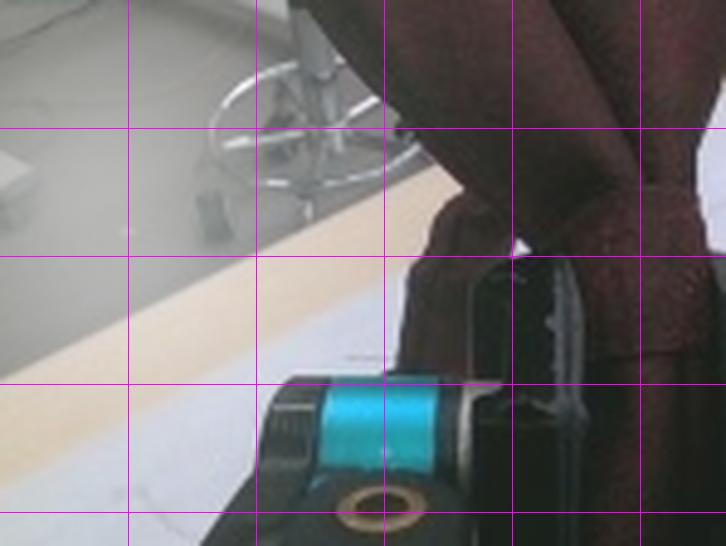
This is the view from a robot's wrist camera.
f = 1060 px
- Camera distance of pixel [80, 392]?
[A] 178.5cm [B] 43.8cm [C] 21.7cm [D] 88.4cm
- B
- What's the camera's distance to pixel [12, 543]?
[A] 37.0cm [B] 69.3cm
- A
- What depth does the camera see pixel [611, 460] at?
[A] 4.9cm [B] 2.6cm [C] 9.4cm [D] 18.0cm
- C
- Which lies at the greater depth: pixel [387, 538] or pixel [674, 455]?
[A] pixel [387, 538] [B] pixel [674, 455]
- B
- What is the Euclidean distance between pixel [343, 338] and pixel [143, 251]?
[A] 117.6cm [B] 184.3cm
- A
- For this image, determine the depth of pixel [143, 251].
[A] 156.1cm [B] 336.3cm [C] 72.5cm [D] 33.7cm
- A
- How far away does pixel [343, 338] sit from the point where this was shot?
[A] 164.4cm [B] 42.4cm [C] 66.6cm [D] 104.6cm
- B
